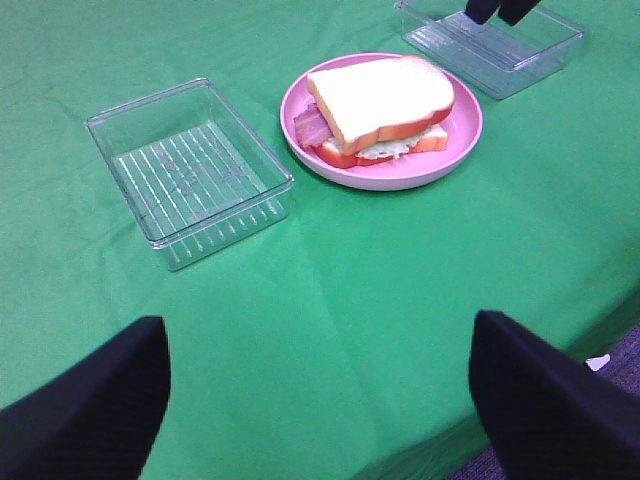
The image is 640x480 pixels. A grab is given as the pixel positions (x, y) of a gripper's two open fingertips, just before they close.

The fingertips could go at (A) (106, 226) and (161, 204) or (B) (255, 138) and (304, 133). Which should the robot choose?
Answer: A

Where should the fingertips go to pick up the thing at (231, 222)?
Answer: [[220, 146], [270, 141]]

